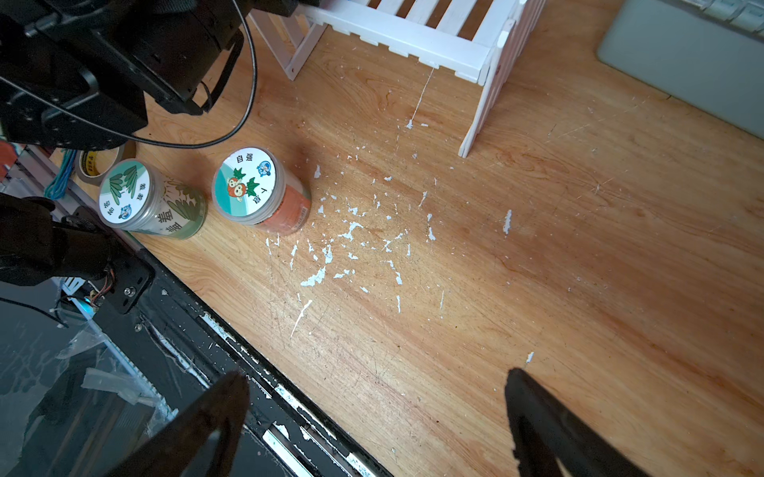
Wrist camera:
How far does the flower-printed lid located at (x=245, y=181) sit from the flower-lid seed container located at (x=147, y=202)? -> 0.132 m
will need to grip the flower-lid seed container located at (x=147, y=202), how wide is it -> 0.074 m
Looking at this photo, is the tape roll located at (x=91, y=166) or the flower-printed lid located at (x=245, y=181) farther from where the picture was taken? -> the tape roll
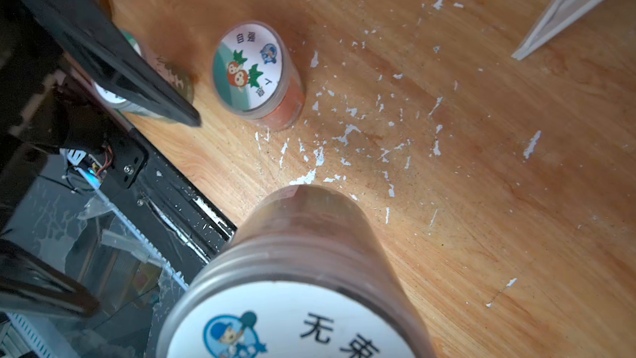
How far does the flower-lid seed container located at (x=255, y=75) sit from the flower-lidded container located at (x=295, y=356)? -> 0.242 m
Looking at this photo, is the flower-lid seed container located at (x=255, y=75) or the flower-lidded container located at (x=295, y=356) farther from where the picture was taken? -> the flower-lid seed container
